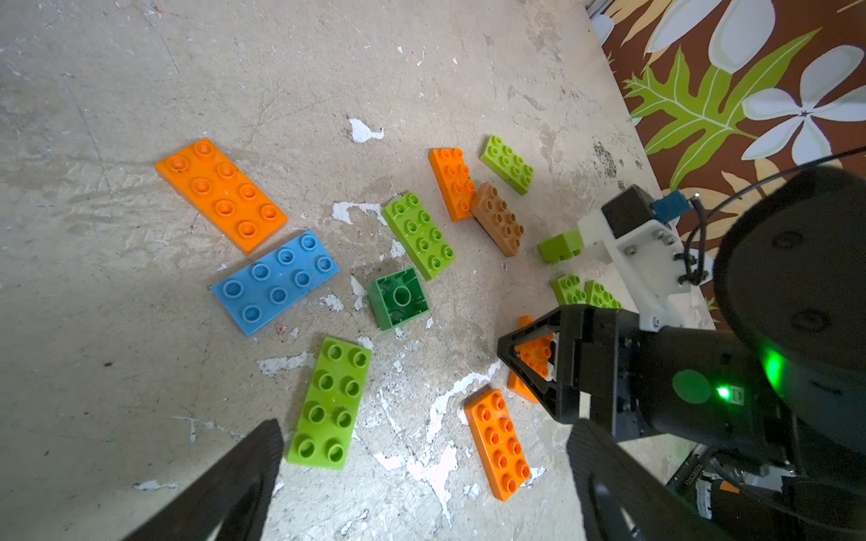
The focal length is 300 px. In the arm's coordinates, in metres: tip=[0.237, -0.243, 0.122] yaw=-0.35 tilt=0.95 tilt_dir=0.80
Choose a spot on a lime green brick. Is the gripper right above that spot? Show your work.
Lime green brick: at (323, 433)
Spot straight below the gripper: (345, 417)
Offset right in the picture ≈ -0.010 m
Offset up in the picture ≈ -0.007 m
Picture right, in the arm's axes = (cos(yaw), sin(yaw)) = (cos(-0.35), sin(-0.35)) = (0.939, -0.343)
Picture up, in the arm's axes = (-sin(yaw), cos(yaw)) = (0.343, 0.939)
Move = offset right × picture right + offset up × picture up = -0.010 × (0.939, -0.343) + (-0.007) × (0.343, 0.939) = (-0.012, -0.003) m
Goal = tip + move = (0.237, -0.243) + (-0.012, -0.003) = (0.225, -0.246) m
Distance to move = √((-0.012)² + (-0.003)²) = 0.012 m
Lined up (within 0.02 m)? 0.012 < 0.02, so yes
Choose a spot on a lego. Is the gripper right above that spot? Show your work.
Lego: at (200, 171)
Spot straight below the gripper: (345, 417)
Offset right in the picture ≈ -0.095 m
Offset up in the picture ≈ 0.123 m
Picture right, in the arm's axes = (cos(yaw), sin(yaw)) = (cos(-0.35), sin(-0.35)) = (0.939, -0.343)
Picture up, in the arm's axes = (-sin(yaw), cos(yaw)) = (0.343, 0.939)
Move = offset right × picture right + offset up × picture up = -0.095 × (0.939, -0.343) + 0.123 × (0.343, 0.939) = (-0.047, 0.148) m
Goal = tip + move = (0.237, -0.243) + (-0.047, 0.148) = (0.190, -0.095) m
Distance to move = √((-0.047)² + 0.148²) = 0.155 m
Lined up (within 0.02 m)? 0.155 ≥ 0.02, so no
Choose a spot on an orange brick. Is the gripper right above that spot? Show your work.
Orange brick: at (500, 449)
Spot straight below the gripper: (345, 417)
Offset right in the picture ≈ 0.120 m
Offset up in the picture ≈ -0.024 m
Picture right, in the arm's axes = (cos(yaw), sin(yaw)) = (cos(-0.35), sin(-0.35)) = (0.939, -0.343)
Picture up, in the arm's axes = (-sin(yaw), cos(yaw)) = (0.343, 0.939)
Move = offset right × picture right + offset up × picture up = 0.120 × (0.939, -0.343) + (-0.024) × (0.343, 0.939) = (0.104, -0.064) m
Goal = tip + move = (0.237, -0.243) + (0.104, -0.064) = (0.341, -0.307) m
Distance to move = √(0.104² + (-0.064)²) = 0.122 m
Lined up (within 0.02 m)? 0.122 ≥ 0.02, so no
